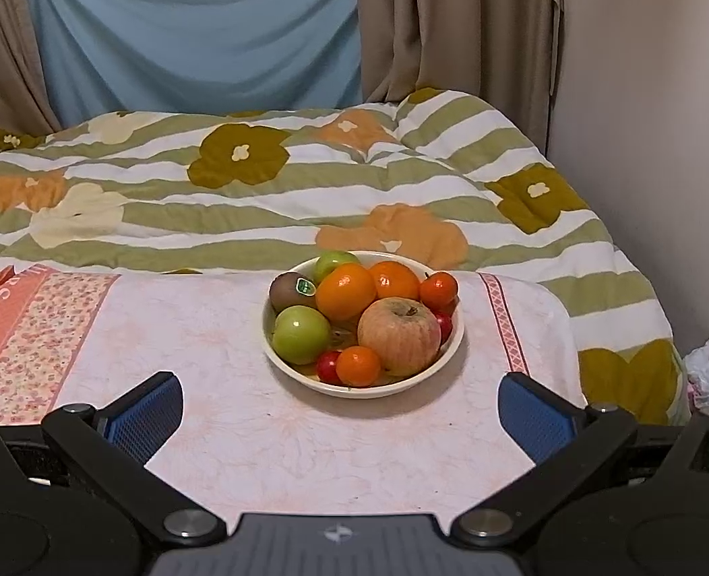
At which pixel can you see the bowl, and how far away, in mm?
(441, 360), 438 mm

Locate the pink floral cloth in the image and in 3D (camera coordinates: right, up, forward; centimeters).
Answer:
[222, 343], at (-13.5, -5.7, 50.2)

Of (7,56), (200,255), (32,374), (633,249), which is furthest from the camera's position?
(7,56)

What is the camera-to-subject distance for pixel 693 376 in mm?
782

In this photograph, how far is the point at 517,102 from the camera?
154.2 centimetres

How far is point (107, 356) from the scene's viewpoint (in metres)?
0.482

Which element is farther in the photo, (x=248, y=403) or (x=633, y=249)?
(x=633, y=249)

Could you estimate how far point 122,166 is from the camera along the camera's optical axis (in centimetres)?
118.2

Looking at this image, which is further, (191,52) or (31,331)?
(191,52)

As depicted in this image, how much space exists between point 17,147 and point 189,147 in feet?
2.273

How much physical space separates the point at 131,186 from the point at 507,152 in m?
0.912

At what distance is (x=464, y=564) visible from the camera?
52 mm

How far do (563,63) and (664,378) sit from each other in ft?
3.609

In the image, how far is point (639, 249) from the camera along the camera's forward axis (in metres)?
1.125

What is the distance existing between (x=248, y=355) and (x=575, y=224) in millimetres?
698

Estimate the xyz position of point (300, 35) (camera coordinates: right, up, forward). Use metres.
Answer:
(-0.176, 0.840, 1.520)

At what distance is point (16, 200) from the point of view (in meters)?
1.038

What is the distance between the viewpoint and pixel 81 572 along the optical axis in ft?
0.144

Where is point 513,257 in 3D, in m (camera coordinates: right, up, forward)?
(0.290, 0.054, 0.884)
